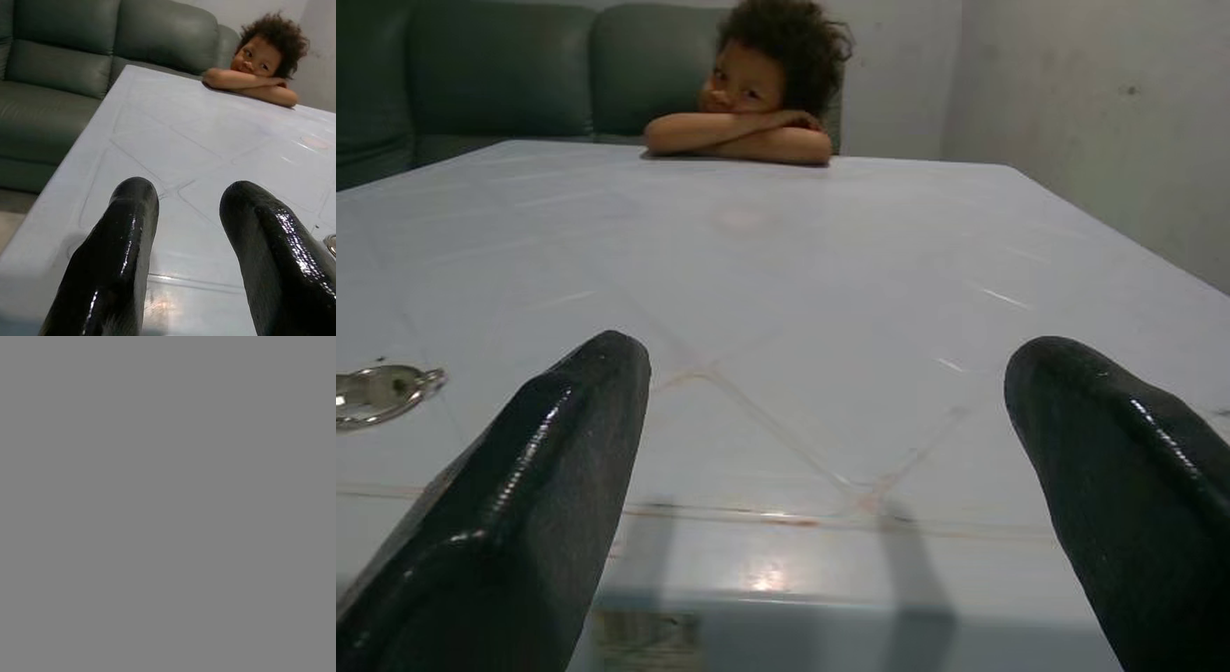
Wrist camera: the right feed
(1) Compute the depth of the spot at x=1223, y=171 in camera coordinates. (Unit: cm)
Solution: 75.4 cm.
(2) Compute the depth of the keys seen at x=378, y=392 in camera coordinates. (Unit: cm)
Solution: 25.1 cm.
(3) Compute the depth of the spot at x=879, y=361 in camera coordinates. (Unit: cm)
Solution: 30.4 cm.
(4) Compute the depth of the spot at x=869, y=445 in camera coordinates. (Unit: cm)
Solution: 24.0 cm.
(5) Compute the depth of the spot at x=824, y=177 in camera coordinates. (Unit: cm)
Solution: 77.1 cm.
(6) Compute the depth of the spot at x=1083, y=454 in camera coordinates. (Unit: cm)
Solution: 7.9 cm.
